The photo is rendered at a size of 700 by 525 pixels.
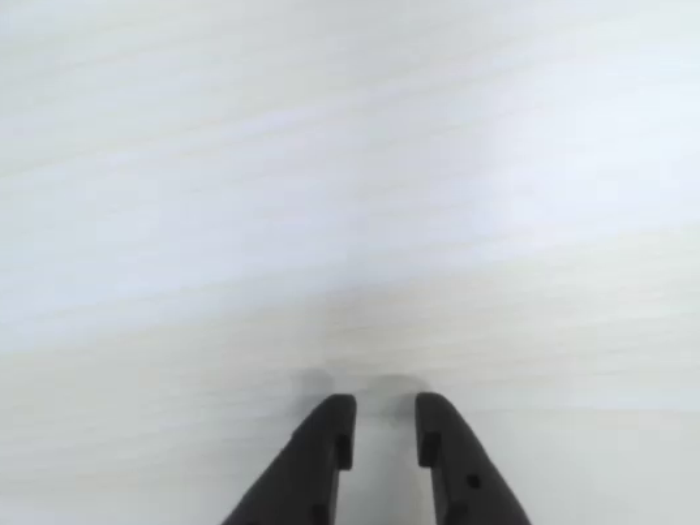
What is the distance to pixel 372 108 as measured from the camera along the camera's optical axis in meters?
0.118

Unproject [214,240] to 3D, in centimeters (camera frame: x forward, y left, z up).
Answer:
(12.3, 3.7, 0.6)

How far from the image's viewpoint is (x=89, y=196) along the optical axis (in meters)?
0.128

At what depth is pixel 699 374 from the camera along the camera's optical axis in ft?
0.355

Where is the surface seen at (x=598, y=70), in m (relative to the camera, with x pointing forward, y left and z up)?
(0.112, -0.059, 0.046)

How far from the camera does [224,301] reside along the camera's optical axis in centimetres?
12.2

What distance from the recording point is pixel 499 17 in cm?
11.4

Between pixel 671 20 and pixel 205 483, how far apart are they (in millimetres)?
166

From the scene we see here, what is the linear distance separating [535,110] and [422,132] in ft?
0.088

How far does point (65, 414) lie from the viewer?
0.127 m

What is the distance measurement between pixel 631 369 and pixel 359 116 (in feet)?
0.297

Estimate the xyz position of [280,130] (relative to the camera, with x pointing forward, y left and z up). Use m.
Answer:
(0.121, 0.019, 0.035)

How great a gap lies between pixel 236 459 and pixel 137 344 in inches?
1.67

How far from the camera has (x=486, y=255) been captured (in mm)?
114

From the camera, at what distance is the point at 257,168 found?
0.122 m

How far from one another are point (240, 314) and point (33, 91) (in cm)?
9.1

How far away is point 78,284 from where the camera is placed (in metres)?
0.128

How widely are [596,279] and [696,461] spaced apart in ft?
0.159
